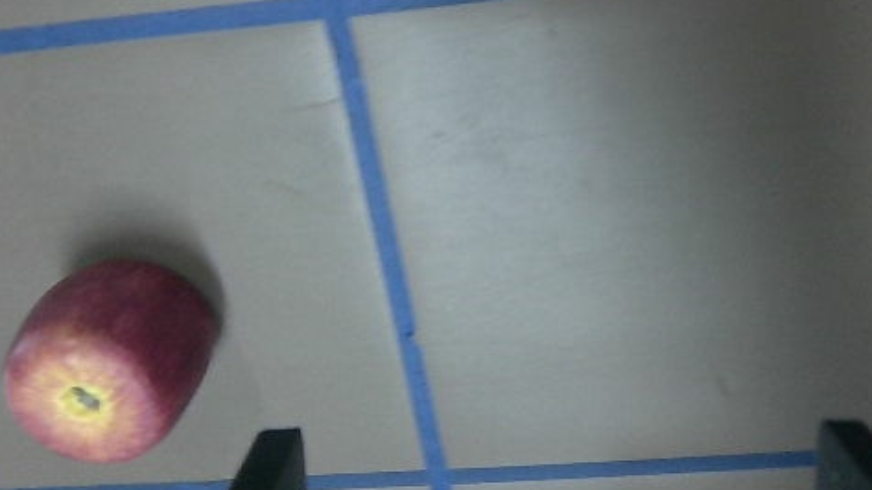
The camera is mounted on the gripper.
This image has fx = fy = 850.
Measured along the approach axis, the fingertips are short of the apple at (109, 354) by sixteen centimetres.
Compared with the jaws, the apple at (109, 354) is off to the left.
